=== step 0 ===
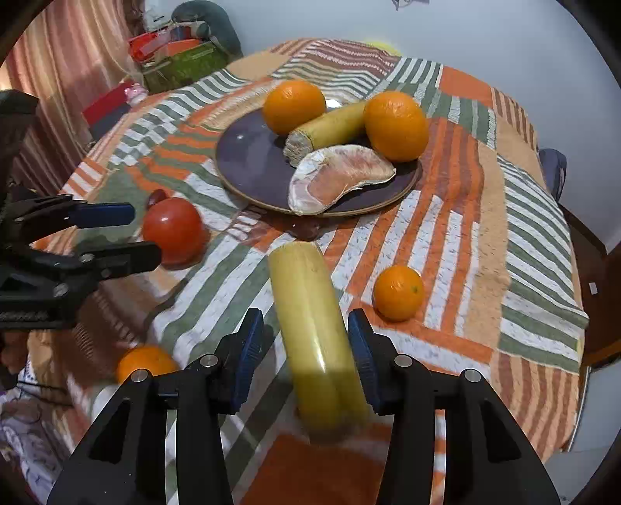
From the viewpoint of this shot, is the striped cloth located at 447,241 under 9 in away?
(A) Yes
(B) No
A
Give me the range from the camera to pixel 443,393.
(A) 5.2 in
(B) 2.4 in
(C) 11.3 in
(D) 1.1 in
B
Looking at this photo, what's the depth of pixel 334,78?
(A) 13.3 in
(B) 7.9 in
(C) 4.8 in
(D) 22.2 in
A
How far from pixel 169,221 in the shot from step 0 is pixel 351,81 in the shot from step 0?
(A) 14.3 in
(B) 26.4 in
A
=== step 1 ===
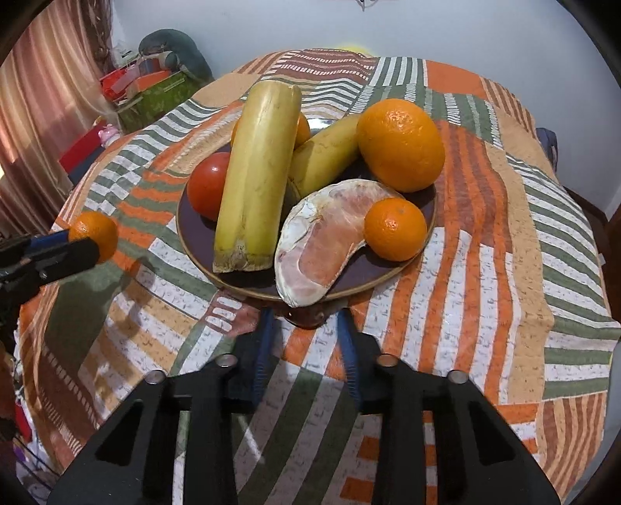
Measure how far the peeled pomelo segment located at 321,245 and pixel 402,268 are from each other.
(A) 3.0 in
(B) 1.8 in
B
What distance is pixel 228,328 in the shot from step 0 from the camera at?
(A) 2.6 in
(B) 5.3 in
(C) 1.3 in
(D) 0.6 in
B
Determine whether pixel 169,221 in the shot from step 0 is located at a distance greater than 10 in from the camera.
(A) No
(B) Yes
A
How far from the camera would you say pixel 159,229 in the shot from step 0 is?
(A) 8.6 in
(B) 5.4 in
B
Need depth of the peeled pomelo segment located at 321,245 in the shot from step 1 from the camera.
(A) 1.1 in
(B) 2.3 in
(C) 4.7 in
C
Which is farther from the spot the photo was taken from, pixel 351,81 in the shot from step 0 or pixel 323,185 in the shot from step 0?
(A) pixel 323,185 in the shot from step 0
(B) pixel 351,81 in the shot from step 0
B
